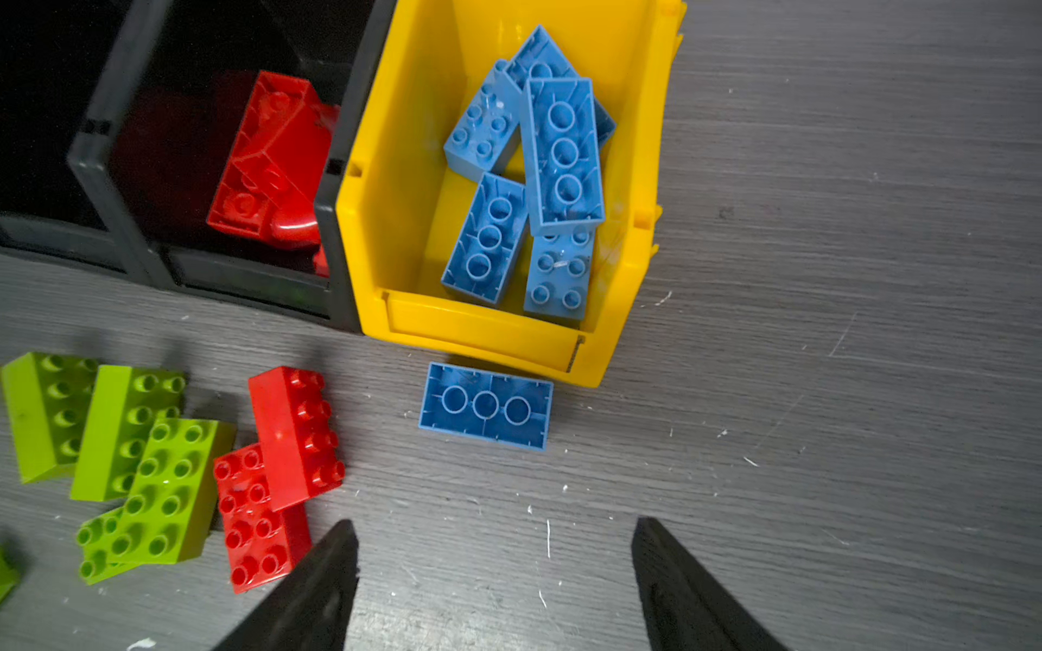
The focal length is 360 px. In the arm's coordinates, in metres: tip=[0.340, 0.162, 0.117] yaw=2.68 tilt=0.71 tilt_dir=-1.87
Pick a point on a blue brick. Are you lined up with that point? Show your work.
Blue brick: pixel (475, 403)
Where the gripper would land if lowered straight down: (523, 476)
Gap right in the image ≈ -0.021 m
Gap up in the image ≈ 0.035 m
Image right, in the arm's axes = (cos(yaw), sin(yaw)) = (cos(2.68), sin(2.68)) = (-0.895, 0.445)
Image up, in the arm's axes = (-sin(yaw), cos(yaw)) = (-0.445, -0.895)
Move = gap right × image right + gap up × image up = -0.021 × (-0.895, 0.445) + 0.035 × (-0.445, -0.895) = (0.003, -0.041) m
New position = tip + move = (0.340, 0.162) + (0.003, -0.041) = (0.343, 0.121) m
Distance to move = √(0.003² + (-0.041)²) = 0.041 m
Lined up (within 0.02 m)? 0.041 ≥ 0.02, so no
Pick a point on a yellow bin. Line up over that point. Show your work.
Yellow bin: pixel (403, 202)
Where the gripper would land if lowered straight down: (523, 476)
Gap right in the image ≈ -0.051 m
Gap up in the image ≈ 0.125 m
Image right, in the arm's axes = (cos(yaw), sin(yaw)) = (cos(2.68), sin(2.68)) = (-0.895, 0.445)
Image up, in the arm's axes = (-sin(yaw), cos(yaw)) = (-0.445, -0.895)
Move = gap right × image right + gap up × image up = -0.051 × (-0.895, 0.445) + 0.125 × (-0.445, -0.895) = (-0.010, -0.135) m
New position = tip + move = (0.340, 0.162) + (-0.010, -0.135) = (0.330, 0.027) m
Distance to move = √((-0.010)² + (-0.135)²) = 0.135 m
Already lined up (within 0.02 m)? 0.135 ≥ 0.02, so no
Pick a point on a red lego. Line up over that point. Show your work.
Red lego: pixel (265, 534)
Where the gripper would land if lowered straight down: (523, 476)
Gap right in the image ≈ -0.129 m
Gap up in the image ≈ -0.024 m
Image right, in the arm's axes = (cos(yaw), sin(yaw)) = (cos(2.68), sin(2.68)) = (-0.895, 0.445)
Image up, in the arm's axes = (-sin(yaw), cos(yaw)) = (-0.445, -0.895)
Move = gap right × image right + gap up × image up = -0.129 × (-0.895, 0.445) + (-0.024) × (-0.445, -0.895) = (0.126, -0.036) m
New position = tip + move = (0.340, 0.162) + (0.126, -0.036) = (0.466, 0.126) m
Distance to move = √(0.126² + (-0.036)²) = 0.131 m
Already lined up (within 0.02 m)? 0.131 ≥ 0.02, so no
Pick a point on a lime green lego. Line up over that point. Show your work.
Lime green lego: pixel (135, 394)
Where the gripper would land if lowered straight down: (523, 476)
Gap right in the image ≈ -0.205 m
Gap up in the image ≈ 0.042 m
Image right, in the arm's axes = (cos(yaw), sin(yaw)) = (cos(2.68), sin(2.68)) = (-0.895, 0.445)
Image up, in the arm's axes = (-sin(yaw), cos(yaw)) = (-0.445, -0.895)
Move = gap right × image right + gap up × image up = -0.205 × (-0.895, 0.445) + 0.042 × (-0.445, -0.895) = (0.165, -0.129) m
New position = tip + move = (0.340, 0.162) + (0.165, -0.129) = (0.505, 0.033) m
Distance to move = √(0.165² + (-0.129)²) = 0.209 m
Already lined up (within 0.02 m)? 0.209 ≥ 0.02, so no
